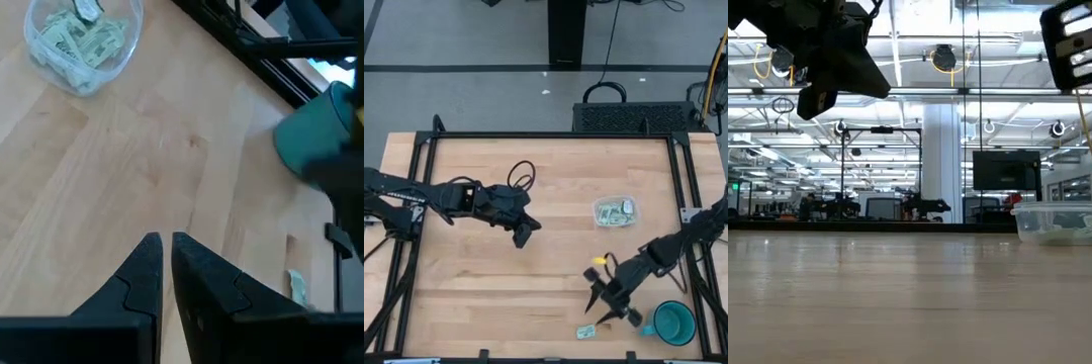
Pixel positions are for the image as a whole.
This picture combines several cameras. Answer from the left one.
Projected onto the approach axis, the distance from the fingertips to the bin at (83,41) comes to 26 centimetres.
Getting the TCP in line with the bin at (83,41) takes 6 centimetres to the left and 8 centimetres up.
